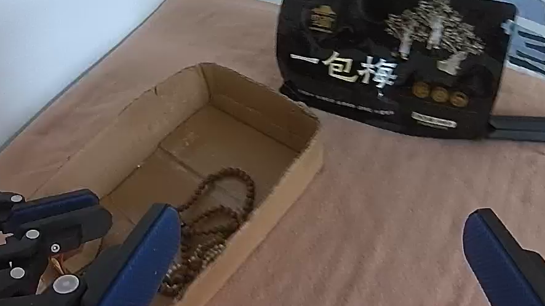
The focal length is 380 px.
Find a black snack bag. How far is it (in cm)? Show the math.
Pixel: (371, 47)
Edge pixels: (278, 24), (499, 78)
Span in the image = √((499 - 278)² + (78 - 24)²) = 228 px
Real span ≈ 23.0 cm
Distance from the camera = focal length · real span / span in the image = 380 · 23.0 / 228 = 38.3 cm
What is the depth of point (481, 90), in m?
0.34
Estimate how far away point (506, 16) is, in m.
0.32
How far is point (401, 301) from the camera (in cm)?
26.5
